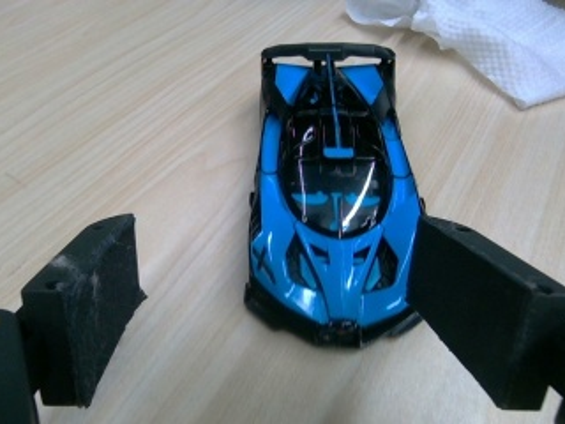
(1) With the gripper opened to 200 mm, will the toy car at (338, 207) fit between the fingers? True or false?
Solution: True
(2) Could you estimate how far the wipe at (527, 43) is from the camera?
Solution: Roughly 240 mm from the viewpoint.
